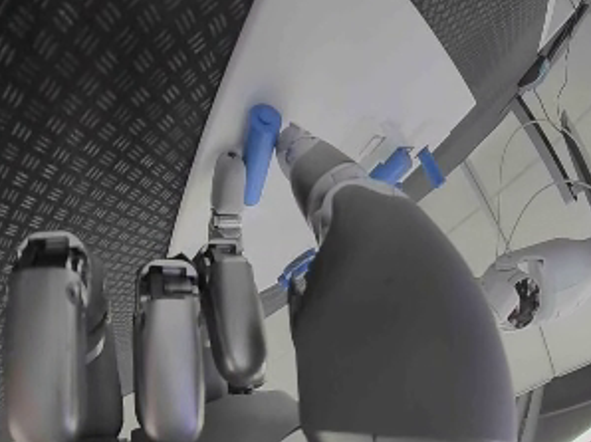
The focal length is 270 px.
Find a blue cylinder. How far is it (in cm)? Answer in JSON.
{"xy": [264, 125], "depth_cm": 10.9}
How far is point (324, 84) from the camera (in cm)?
12.0
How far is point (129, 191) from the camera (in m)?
0.11
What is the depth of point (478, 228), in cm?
127.7
